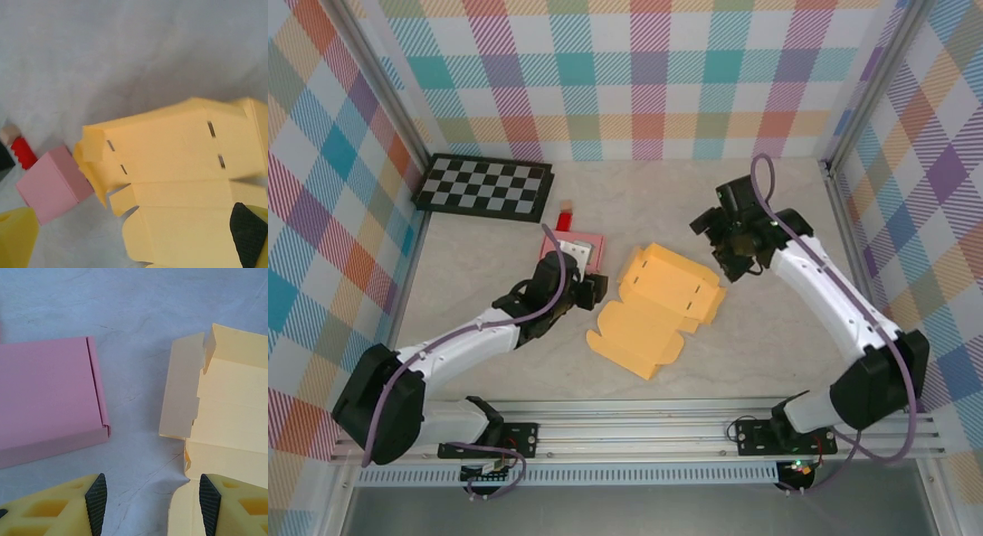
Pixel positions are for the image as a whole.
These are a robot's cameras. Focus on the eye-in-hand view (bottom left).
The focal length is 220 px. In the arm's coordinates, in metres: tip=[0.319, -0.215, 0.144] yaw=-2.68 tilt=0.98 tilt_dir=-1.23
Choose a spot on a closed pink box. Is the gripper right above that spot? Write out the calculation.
Closed pink box: at (33, 399)
Going straight down, the gripper lands at: (129, 508)
Offset right in the picture ~ -0.088 m
Offset up in the picture ~ 0.081 m
Picture right, in the arm's axes = (cos(yaw), sin(yaw)) = (cos(-2.68), sin(-2.68)) = (-0.895, -0.445)
Picture up, in the arm's axes = (-sin(yaw), cos(yaw)) = (0.445, -0.895)
Move = offset right * picture right + offset up * picture up = -0.088 * (-0.895, -0.445) + 0.081 * (0.445, -0.895) = (0.115, -0.033) m
Target = tip + move = (0.319, -0.215) + (0.115, -0.033) = (0.434, -0.248) m
Length of the move = sqrt(0.115**2 + (-0.033)**2) = 0.120 m
Lined up (within 0.02 m)? 0.120 >= 0.02, so no
